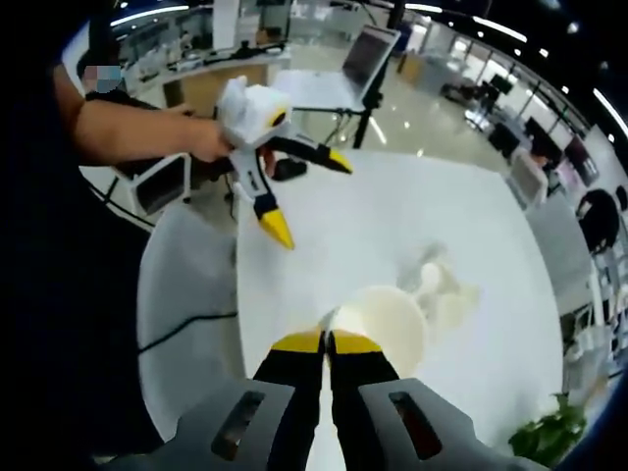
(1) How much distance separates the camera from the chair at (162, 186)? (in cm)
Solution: 66.1 cm
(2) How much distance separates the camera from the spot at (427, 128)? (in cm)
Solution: 268.7 cm
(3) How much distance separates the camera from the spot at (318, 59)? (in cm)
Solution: 326.3 cm
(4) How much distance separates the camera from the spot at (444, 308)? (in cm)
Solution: 31.6 cm
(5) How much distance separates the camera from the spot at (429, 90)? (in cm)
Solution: 335.8 cm
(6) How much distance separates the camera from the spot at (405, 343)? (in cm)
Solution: 11.9 cm
